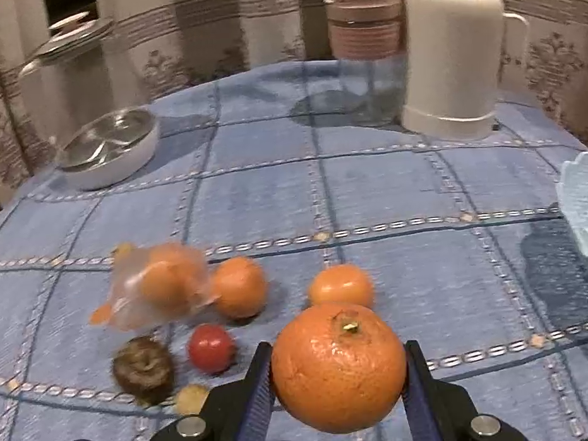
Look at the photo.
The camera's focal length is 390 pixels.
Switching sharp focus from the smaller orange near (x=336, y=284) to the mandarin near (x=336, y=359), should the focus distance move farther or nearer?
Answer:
nearer
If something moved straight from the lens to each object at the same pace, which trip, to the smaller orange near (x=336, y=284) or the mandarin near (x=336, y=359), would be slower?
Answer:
the smaller orange
